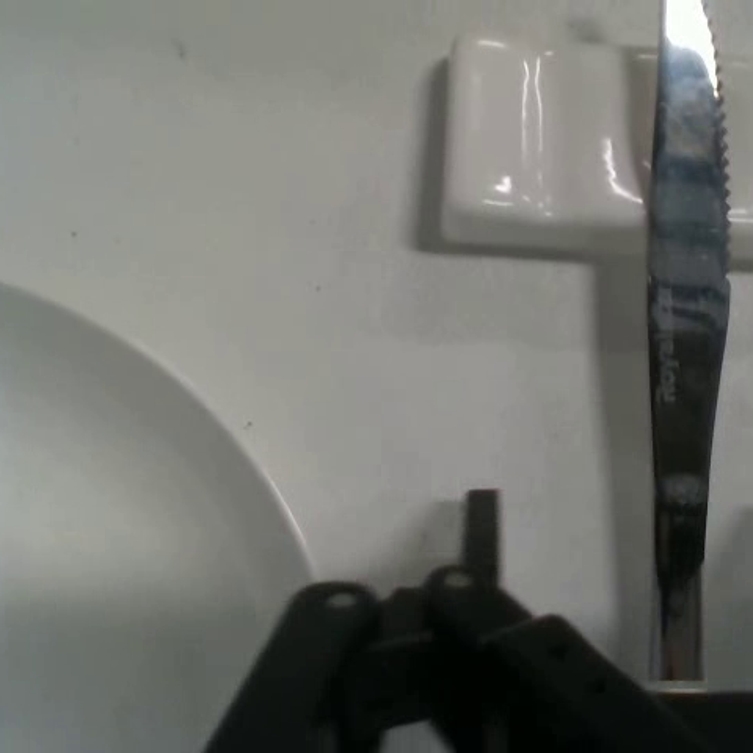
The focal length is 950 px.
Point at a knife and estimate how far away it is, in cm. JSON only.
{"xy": [689, 195], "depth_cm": 18.9}
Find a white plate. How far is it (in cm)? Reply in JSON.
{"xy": [141, 556], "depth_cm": 18.7}
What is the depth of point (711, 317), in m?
0.19
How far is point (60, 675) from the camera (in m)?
0.18
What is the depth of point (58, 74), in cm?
19.8
